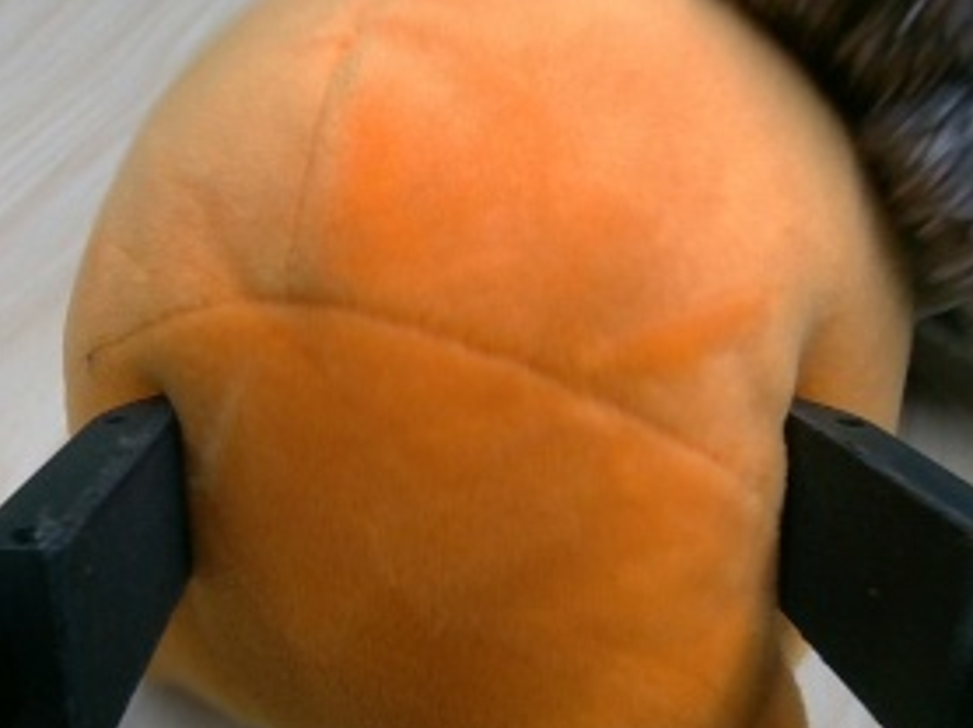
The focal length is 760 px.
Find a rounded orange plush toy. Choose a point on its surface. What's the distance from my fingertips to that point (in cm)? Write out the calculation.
Where the fingertips would meet: pixel (467, 439), depth ~ 11.4 cm
Rounded orange plush toy: pixel (488, 267), depth ~ 7.5 cm
Forward = object depth - fingertip depth = 7.5 - 11.4 = -3.9 cm
Right of the fingertips ~ -0.1 cm
Down from the fingertips ~ -1.9 cm
Straight-line distance = sqrt(forward**2 + right**2 + down**2) = sqrt((-3.9)**2 + (-0.1)**2 + (-1.9)**2) = 4.3 cm
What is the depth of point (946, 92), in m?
0.102
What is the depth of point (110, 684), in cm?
7.0
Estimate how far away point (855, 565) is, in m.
0.075
